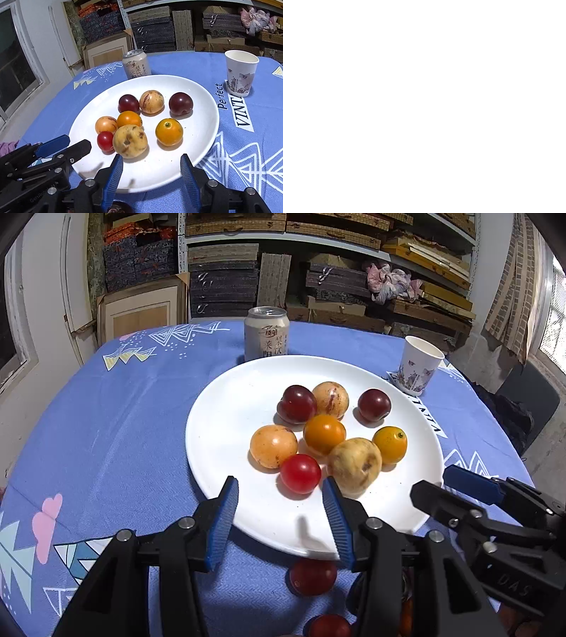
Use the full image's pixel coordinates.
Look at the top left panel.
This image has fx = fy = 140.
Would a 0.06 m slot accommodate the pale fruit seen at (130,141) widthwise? Yes.
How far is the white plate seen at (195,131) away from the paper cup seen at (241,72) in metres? 0.144 m.
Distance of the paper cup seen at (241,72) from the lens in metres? 0.198 m.
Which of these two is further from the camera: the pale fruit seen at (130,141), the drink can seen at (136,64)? The drink can.
